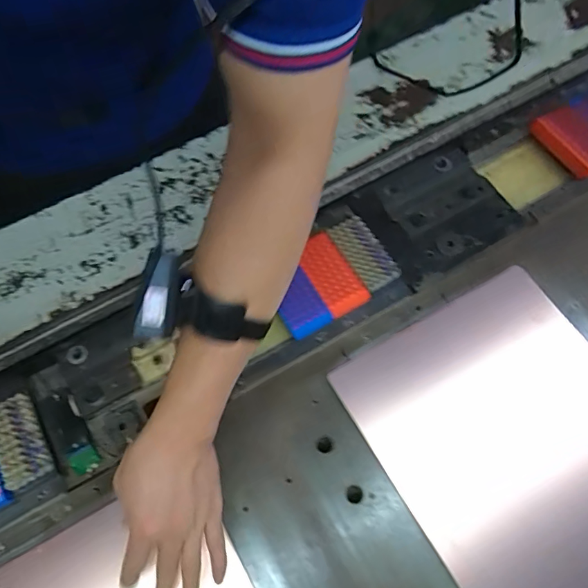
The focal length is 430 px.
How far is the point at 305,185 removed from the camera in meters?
0.30

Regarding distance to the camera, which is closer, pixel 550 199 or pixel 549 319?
pixel 549 319

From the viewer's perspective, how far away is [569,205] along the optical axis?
0.63m

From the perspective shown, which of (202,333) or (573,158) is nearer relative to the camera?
(202,333)

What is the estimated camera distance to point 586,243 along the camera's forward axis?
592mm

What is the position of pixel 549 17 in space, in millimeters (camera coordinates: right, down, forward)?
(382, -412, 694)

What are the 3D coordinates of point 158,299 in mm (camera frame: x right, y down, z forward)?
(-104, 5, 322)

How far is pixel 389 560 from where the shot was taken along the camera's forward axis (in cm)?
42.6

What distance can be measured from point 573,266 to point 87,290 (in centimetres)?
60.9

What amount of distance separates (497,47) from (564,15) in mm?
128

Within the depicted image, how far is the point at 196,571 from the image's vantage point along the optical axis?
0.37m

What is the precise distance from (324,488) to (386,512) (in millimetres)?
70

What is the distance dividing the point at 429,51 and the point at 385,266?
362 millimetres

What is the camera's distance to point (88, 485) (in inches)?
18.03

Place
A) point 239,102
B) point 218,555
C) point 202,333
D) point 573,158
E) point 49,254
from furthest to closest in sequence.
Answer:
point 573,158
point 49,254
point 218,555
point 202,333
point 239,102

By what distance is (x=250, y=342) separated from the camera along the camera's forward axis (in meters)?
0.34

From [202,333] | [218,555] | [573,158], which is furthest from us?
[573,158]

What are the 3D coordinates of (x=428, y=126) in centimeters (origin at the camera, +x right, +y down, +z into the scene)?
(17.9, -22.3, 60.2)

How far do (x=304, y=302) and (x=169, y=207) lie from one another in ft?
0.69

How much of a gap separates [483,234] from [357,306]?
0.19 meters

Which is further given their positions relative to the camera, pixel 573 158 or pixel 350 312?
pixel 573 158

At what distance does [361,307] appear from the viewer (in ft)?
1.79

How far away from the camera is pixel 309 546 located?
43.1cm
